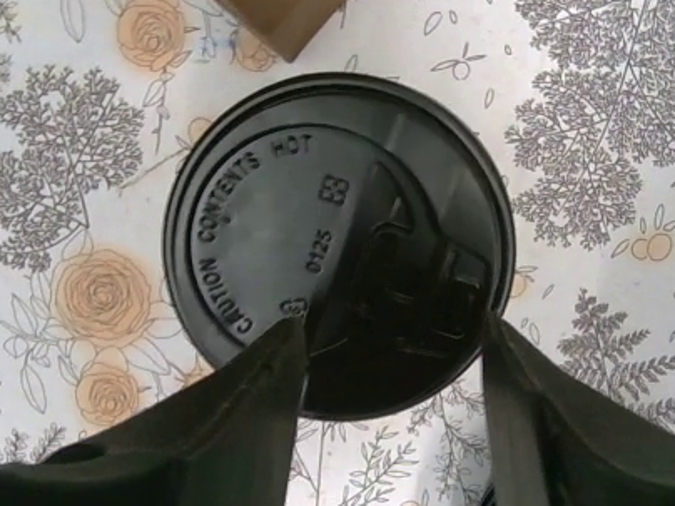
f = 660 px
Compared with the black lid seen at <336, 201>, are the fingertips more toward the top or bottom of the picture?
The fingertips are closer to the bottom edge than the black lid seen at <336, 201>.
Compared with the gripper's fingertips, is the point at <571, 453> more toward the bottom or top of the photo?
The point at <571, 453> is closer to the bottom edge than the gripper's fingertips.
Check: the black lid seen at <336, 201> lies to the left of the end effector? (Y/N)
Y
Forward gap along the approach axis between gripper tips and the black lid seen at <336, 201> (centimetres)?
Around 2.8 centimetres to go.
